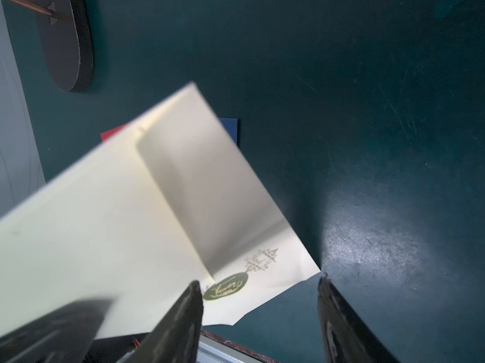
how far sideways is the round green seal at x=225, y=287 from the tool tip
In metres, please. left: 0.021
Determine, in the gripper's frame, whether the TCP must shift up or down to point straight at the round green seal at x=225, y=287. down
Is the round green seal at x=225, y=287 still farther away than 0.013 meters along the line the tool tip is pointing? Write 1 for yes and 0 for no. 1
